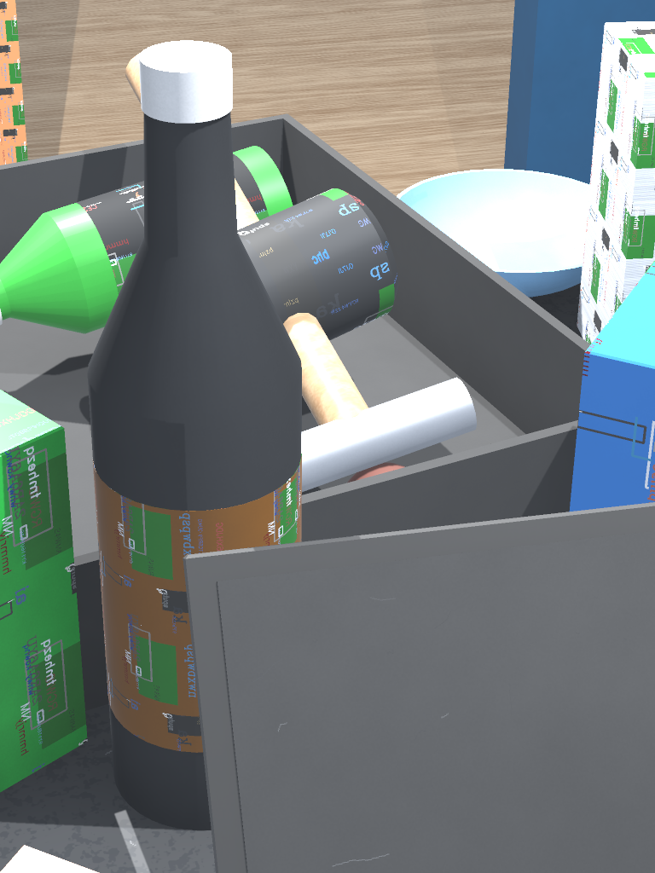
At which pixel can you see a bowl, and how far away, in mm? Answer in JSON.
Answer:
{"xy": [511, 222], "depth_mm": 1180}

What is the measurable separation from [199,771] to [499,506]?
0.207m

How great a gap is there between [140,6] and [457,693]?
3849mm

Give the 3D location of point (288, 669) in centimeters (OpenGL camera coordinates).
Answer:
(-1.2, -7.3, -57.6)

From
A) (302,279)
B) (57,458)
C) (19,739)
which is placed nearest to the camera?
(57,458)

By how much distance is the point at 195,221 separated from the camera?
24.07 inches

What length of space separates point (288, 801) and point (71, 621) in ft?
0.603

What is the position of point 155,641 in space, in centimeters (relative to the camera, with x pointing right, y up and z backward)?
(-6.3, -7.5, -67.7)

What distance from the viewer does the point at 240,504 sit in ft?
2.124

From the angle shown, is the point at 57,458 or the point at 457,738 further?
the point at 57,458

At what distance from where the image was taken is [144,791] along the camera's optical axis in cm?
72.1

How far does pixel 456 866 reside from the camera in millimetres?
583

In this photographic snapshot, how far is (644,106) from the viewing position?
3.026 ft

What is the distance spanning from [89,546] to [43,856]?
275 millimetres

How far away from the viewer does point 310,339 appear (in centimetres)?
89.2

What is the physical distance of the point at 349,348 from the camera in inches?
41.38

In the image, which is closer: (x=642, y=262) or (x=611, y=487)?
(x=611, y=487)

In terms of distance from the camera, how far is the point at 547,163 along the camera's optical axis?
2716 millimetres
